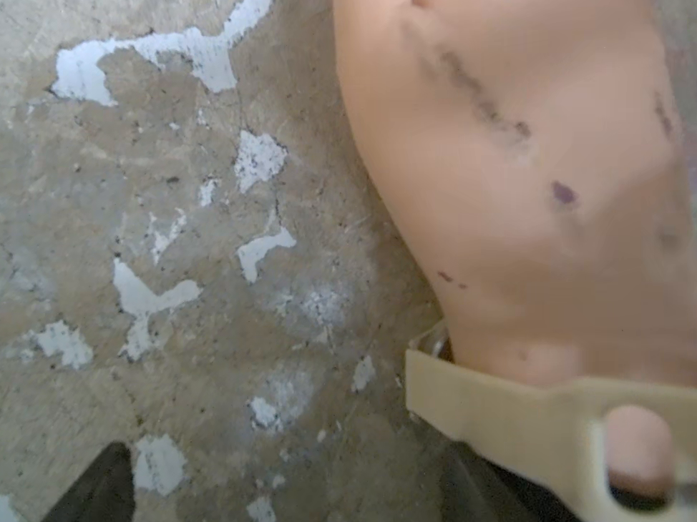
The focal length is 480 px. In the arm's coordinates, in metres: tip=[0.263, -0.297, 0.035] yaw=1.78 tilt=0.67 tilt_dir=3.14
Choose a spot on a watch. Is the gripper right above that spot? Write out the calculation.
Watch: pixel (503, 409)
Spot straight below the gripper: (275, 436)
Gap right in the image ≈ 0.034 m
Gap up in the image ≈ 0.013 m
Image right, in the arm's axes = (cos(yaw), sin(yaw)) = (cos(1.78), sin(1.78)) = (-0.208, 0.978)
Image up, in the arm's axes = (-sin(yaw), cos(yaw)) = (-0.978, -0.208)
Move = gap right × image right + gap up × image up = 0.034 × (-0.208, 0.978) + 0.013 × (-0.978, -0.208) = (-0.020, 0.031) m
New position = tip + move = (0.263, -0.297) + (-0.020, 0.031) = (0.243, -0.266) m
Length of the move = √((-0.020)² + 0.031²) = 0.037 m
Lined up (within 0.02 m)? 0.037 ≥ 0.02, so no
